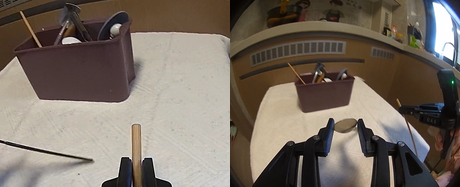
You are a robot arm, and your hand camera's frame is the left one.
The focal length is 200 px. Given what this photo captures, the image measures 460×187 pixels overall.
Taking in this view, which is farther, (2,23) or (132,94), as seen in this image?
(2,23)

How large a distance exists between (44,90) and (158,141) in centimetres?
21.4

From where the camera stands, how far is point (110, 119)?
11.13 inches

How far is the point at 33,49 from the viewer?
0.919ft

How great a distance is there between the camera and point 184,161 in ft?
0.677

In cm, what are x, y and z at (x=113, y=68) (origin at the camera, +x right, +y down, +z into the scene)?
(-0.2, -3.4, 27.0)

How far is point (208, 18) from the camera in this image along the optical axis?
0.425 m

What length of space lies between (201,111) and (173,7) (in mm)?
299

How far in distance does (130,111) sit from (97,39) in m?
0.120

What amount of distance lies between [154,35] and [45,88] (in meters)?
0.297

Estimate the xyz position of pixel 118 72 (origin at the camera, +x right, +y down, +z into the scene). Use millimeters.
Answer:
(5, -29, 277)

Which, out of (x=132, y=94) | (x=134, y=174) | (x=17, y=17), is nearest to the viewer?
(x=134, y=174)

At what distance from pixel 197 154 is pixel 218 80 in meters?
0.153

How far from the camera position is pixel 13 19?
598mm

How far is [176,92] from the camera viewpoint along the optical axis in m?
0.299

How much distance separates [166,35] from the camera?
46.9 cm

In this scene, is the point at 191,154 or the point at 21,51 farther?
the point at 21,51

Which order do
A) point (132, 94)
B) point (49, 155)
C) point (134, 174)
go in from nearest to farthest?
1. point (134, 174)
2. point (49, 155)
3. point (132, 94)

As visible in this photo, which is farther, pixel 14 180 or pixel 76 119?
pixel 76 119

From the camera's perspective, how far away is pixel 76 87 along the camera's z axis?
0.312m

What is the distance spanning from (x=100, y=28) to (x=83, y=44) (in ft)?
0.247

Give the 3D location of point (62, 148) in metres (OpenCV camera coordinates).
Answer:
(-0.073, 0.073, 0.259)

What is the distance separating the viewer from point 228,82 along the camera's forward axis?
0.961 ft
